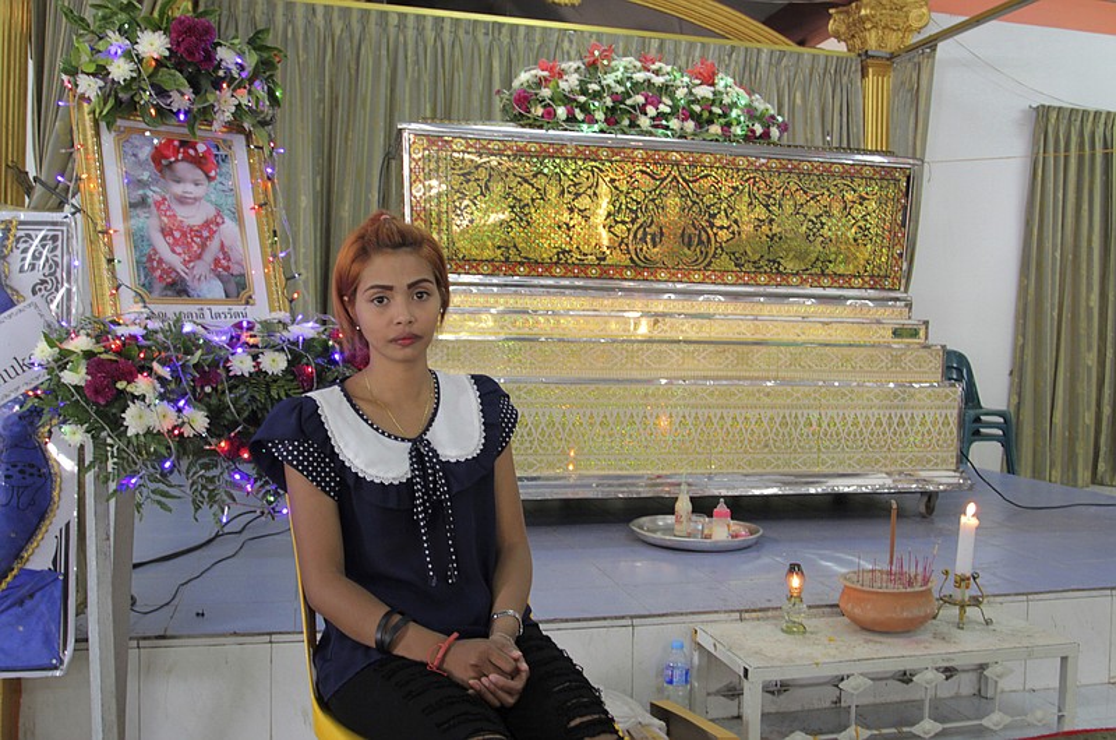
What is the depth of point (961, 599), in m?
2.774
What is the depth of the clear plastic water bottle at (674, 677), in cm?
273.8
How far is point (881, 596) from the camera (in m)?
2.648
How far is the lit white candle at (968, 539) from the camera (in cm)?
268.4
